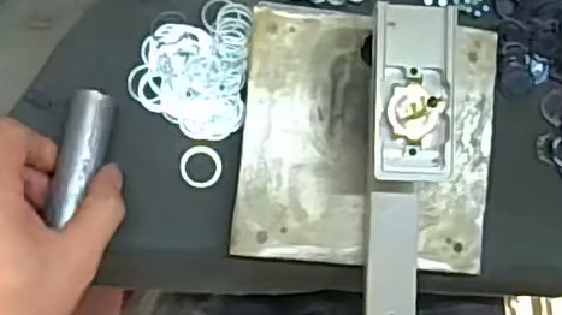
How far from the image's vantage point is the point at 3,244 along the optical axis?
1.154 feet

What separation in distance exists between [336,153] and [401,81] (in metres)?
0.068

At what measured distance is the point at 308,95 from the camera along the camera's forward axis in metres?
0.430

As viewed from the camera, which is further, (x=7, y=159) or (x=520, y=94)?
(x=520, y=94)

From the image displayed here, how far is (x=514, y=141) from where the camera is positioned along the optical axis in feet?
1.509

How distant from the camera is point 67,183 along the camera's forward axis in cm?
41.1

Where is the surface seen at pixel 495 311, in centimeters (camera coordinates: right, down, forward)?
(17.7, 12.8, 59.7)

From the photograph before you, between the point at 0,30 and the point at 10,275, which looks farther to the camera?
the point at 0,30

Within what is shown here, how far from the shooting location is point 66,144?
0.418 meters

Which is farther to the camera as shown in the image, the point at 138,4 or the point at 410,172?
the point at 138,4

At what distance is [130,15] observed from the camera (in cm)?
45.3

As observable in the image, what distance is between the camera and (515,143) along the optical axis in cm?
46.0

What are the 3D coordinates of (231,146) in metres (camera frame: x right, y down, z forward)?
(-0.030, -0.007, 0.445)

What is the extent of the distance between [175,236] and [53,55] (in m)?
0.130

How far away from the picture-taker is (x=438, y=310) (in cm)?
55.2

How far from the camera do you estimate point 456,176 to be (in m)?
0.434

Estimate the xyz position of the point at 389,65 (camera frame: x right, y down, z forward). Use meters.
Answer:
(0.057, -0.049, 0.385)

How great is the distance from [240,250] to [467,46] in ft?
0.606

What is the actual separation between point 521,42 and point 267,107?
16.9 cm

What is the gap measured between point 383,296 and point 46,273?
0.597ft

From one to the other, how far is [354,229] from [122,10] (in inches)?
7.64
